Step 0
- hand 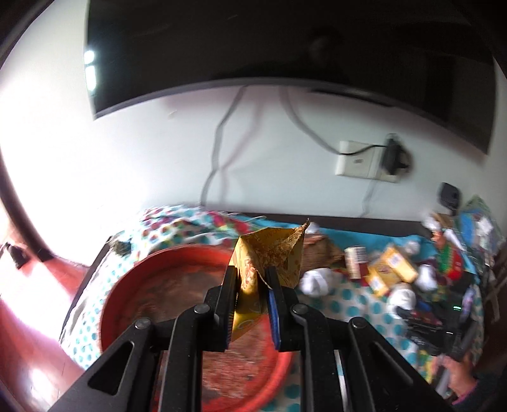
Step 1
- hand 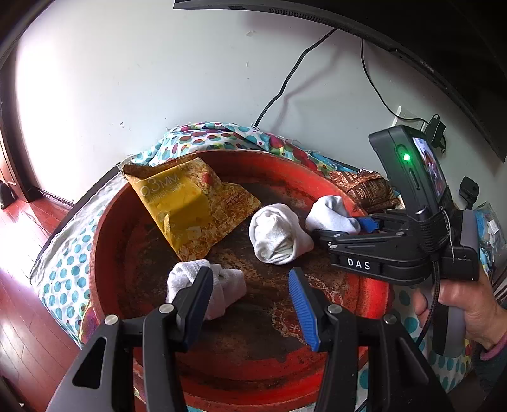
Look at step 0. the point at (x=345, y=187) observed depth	416 millimeters
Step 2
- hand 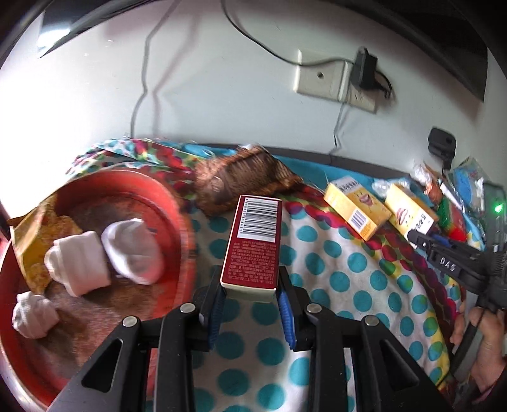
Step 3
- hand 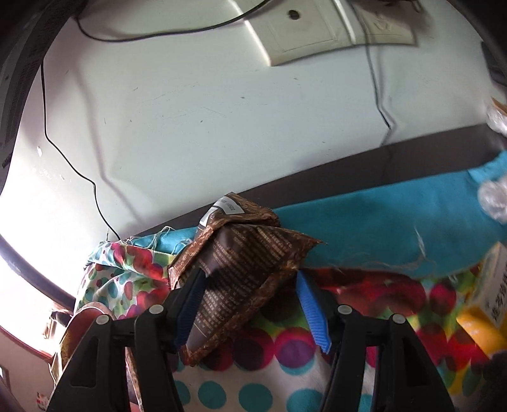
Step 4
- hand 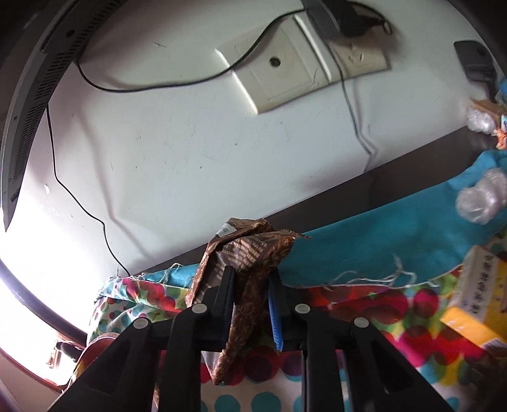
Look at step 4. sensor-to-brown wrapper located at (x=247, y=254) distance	114 millimeters
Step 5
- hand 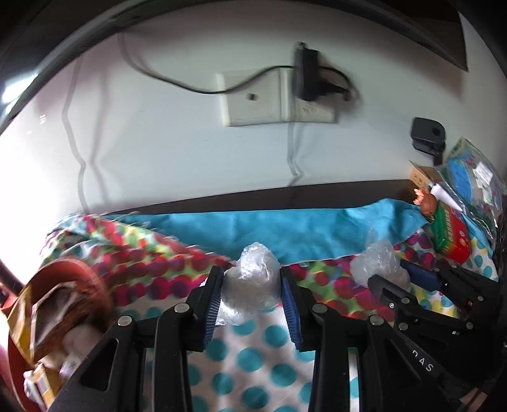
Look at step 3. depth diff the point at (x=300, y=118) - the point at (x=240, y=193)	-64 millimeters
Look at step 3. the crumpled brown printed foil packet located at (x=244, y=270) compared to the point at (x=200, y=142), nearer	The crumpled brown printed foil packet located at (x=244, y=270)
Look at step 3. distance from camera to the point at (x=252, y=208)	141 millimeters
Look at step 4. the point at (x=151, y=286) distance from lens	227 millimeters
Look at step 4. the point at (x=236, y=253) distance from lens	119 millimeters
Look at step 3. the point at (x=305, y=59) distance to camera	125 millimeters
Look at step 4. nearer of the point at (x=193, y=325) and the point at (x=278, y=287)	The point at (x=193, y=325)
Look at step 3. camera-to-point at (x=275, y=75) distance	140 millimeters
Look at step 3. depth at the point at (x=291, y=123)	176 millimeters
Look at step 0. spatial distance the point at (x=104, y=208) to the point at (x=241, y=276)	686 millimeters
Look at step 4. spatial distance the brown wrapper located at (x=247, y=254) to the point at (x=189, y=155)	144 millimeters
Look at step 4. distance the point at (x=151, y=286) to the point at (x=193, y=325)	203 millimeters
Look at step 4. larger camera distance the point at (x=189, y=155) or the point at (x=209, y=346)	The point at (x=189, y=155)
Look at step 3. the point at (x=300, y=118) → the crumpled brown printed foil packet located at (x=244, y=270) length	152 millimeters
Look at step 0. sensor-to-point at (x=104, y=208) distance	556 millimeters
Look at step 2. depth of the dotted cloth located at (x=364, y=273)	182 millimeters
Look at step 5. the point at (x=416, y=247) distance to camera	204 millimeters
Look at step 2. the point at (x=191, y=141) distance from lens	366 millimeters
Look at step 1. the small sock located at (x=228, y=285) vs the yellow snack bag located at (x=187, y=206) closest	The small sock
